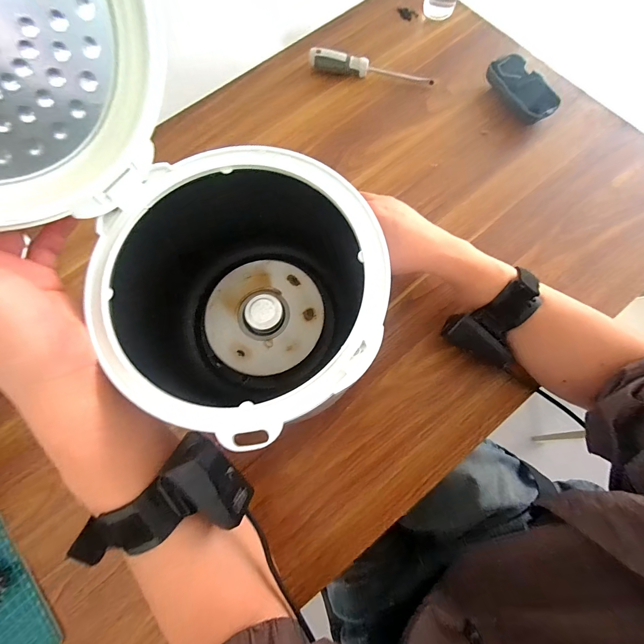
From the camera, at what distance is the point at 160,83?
8.67 inches

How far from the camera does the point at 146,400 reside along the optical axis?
201 mm

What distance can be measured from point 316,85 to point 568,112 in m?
0.361

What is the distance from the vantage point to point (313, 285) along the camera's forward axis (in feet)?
1.057

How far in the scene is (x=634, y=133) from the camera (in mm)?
451

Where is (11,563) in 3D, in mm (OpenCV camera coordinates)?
(-319, 248, 338)

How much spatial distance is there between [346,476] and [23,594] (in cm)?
34.5

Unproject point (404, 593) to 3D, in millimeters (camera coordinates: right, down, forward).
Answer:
(101, 331, 403)

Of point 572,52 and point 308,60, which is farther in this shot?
point 572,52

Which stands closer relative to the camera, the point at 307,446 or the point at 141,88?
the point at 141,88

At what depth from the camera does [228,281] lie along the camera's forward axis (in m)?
0.327

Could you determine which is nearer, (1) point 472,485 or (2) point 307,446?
(2) point 307,446

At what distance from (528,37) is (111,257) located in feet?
7.034

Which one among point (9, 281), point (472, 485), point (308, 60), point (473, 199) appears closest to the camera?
point (9, 281)

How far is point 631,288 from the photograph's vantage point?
0.397m

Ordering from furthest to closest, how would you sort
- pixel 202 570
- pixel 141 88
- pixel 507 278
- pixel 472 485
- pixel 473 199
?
pixel 473 199, pixel 472 485, pixel 507 278, pixel 202 570, pixel 141 88

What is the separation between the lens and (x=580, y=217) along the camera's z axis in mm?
433

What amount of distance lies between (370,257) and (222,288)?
0.166 m

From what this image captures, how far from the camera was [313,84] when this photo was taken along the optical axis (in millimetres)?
489

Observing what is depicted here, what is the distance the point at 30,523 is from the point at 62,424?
29.5 cm

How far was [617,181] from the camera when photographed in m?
0.442

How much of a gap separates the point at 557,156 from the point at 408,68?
0.871 feet

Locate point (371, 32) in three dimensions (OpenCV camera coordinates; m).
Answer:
(0.079, -0.466, 0.529)
